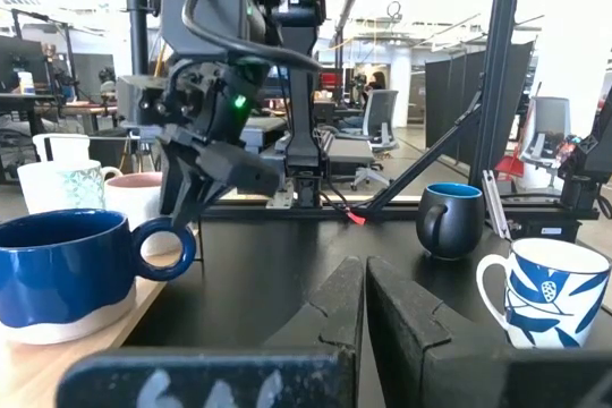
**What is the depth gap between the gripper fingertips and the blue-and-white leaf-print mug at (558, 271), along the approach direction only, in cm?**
That'd be 17.9 centimetres.

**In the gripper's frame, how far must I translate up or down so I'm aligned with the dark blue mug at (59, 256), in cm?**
The gripper's vertical error to the dark blue mug at (59, 256), expressed in its own frame, is 7.4 centimetres down.

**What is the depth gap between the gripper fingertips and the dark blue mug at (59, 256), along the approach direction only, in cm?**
That'd be 15.0 centimetres.

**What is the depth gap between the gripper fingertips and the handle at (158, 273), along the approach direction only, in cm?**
That'd be 21.8 centimetres.

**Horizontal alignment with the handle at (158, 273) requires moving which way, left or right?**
Pretty sure it's left.

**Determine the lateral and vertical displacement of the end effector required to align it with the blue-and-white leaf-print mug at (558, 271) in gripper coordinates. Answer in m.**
Go 0.184 metres to the right and 0.103 metres down.

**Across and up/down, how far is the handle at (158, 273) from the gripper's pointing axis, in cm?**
To center the handle at (158, 273) on the tool axis, the gripper moves 18.1 centimetres to the left and 12.8 centimetres down.

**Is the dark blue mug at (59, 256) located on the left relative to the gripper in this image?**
Yes

